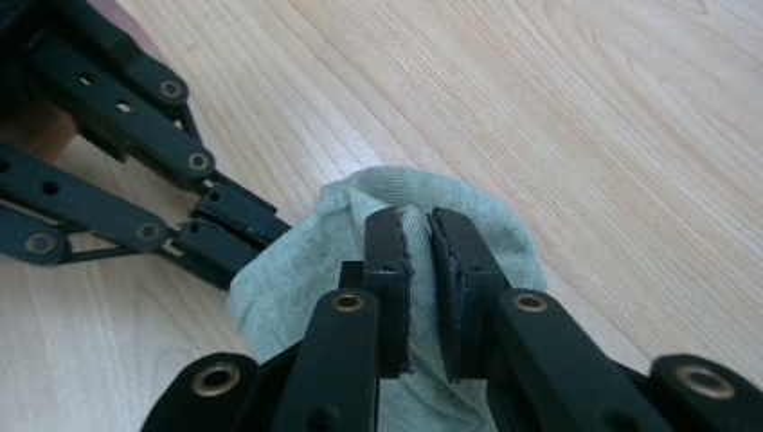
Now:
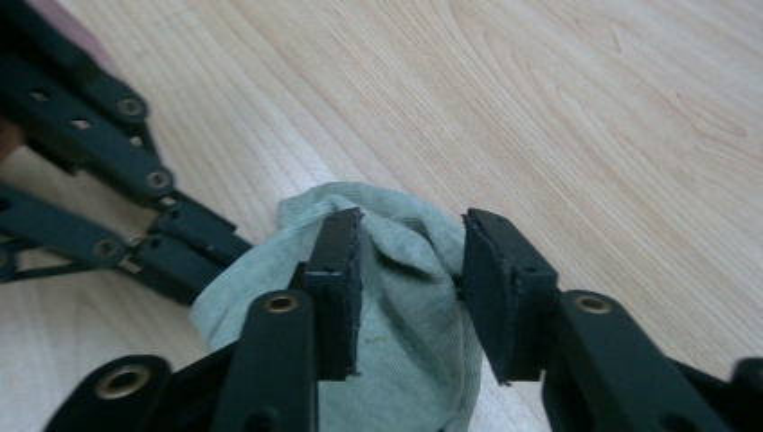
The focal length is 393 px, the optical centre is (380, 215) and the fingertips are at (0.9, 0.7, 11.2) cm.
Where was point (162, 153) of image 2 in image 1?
[203, 136]
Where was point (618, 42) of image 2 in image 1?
[703, 3]
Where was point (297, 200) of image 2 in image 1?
[338, 186]
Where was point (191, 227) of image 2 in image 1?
[231, 210]
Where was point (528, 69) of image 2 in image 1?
[594, 41]
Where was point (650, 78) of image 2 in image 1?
[745, 42]
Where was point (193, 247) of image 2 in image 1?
[232, 230]
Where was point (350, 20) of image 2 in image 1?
[397, 0]
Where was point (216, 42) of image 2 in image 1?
[263, 30]
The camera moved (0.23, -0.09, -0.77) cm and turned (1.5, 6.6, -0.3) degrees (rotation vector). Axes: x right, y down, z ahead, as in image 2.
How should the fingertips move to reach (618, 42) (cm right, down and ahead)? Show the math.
In image 1: (703, 3)
Lens distortion: small
With the camera's turn undone = (703, 3) rotated by (-1.5, -6.6, 0.3) degrees = (631, 34)
Shift in x = 631 - 618 = 13 px
Pixels from centre = 631 - 380 = 251 px
Depth = (focal length * move right - pixels from centre * move ahead) / shift = (393 * 0.23 - 251 * (-0.77)) / 13 = (90.39 - (-193.27)) / 13 = 283.66 / 13 = 21.8 cm
Right of the camera = (x - centre x) * depth / focal length = (618 - 380) * 21.8 / 393 = 13.2 cm
Down from the camera = (y - centre y) * depth / focal length = (42 - 215) * 21.8 / 393 = -9.6 cm
From the fingertips = (right, down, depth) - fingertips = (13.2, -9.6, 21.8) - (0.9, 0.7, 11.2) = (12.3, -10.3, 10.6) cm
Would closing now pinch that exact spot? no
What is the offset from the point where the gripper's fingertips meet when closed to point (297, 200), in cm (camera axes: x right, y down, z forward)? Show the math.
In image 1: (338, 186)
Lens distortion: small
With the camera's turn undone = (338, 186) rotated by (-1.5, -6.6, 0.3) degrees = (292, 196)
Shift in x = 292 - 297 = -5 px, too small to triangulate
Depth ~ 15.8 cm
Right of the camera = (x - centre x) * depth / focal length = (297 - 380) * 15.8 / 393 = -3.3 cm
Down from the camera = (y - centre y) * depth / focal length = (200 - 215) * 15.8 / 393 = -0.6 cm
From the fingertips = (right, down, depth) - fingertips = (-3.3, -0.6, 15.8) - (0.9, 0.7, 11.2) = (-4.2, -1.3, 4.6) cm
Would closing now pinch that exact spot? no
